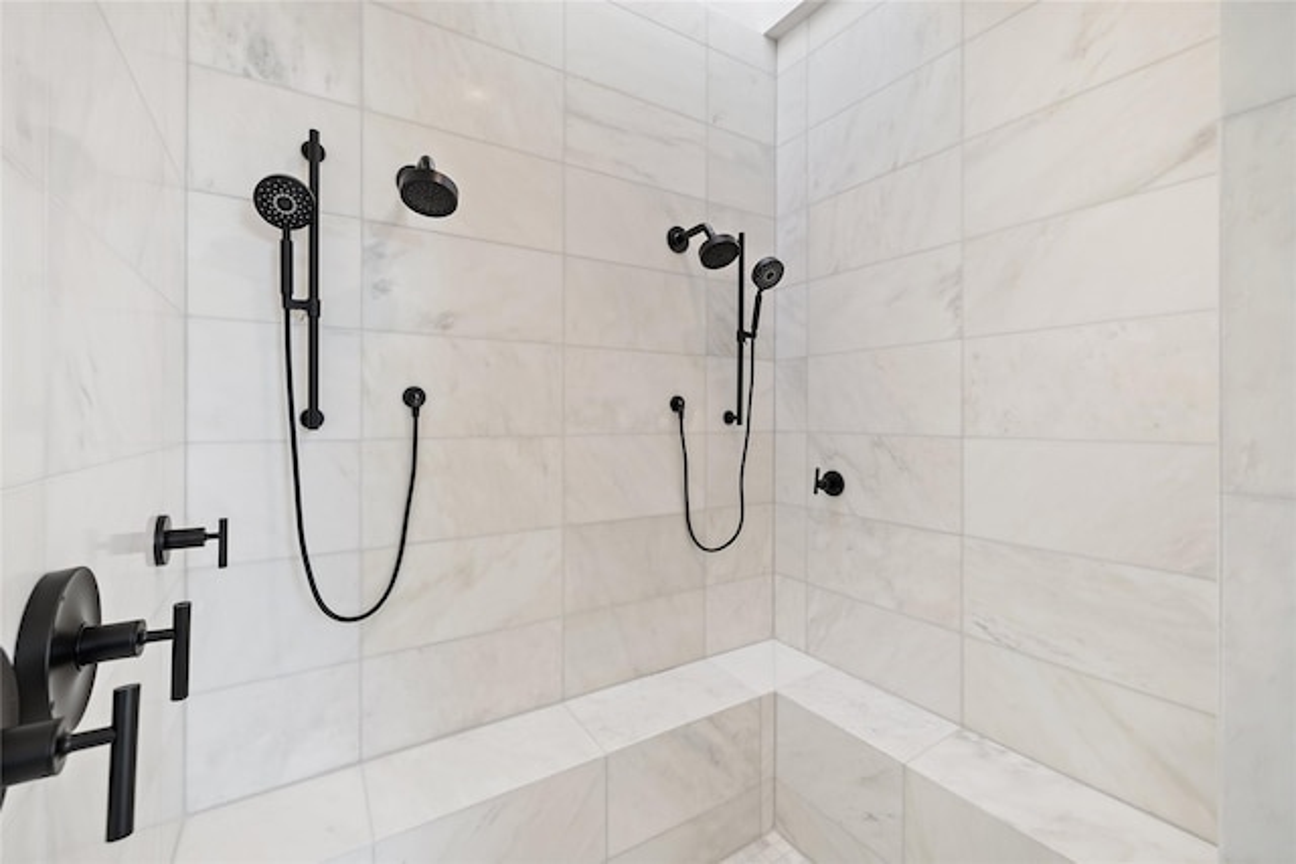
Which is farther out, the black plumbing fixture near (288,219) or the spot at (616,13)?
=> the spot at (616,13)
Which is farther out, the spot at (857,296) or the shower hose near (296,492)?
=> the spot at (857,296)
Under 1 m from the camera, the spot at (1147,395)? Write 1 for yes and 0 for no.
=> 0
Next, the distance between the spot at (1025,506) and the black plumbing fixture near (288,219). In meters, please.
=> 2.17 m
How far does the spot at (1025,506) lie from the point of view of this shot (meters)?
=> 1.93 m
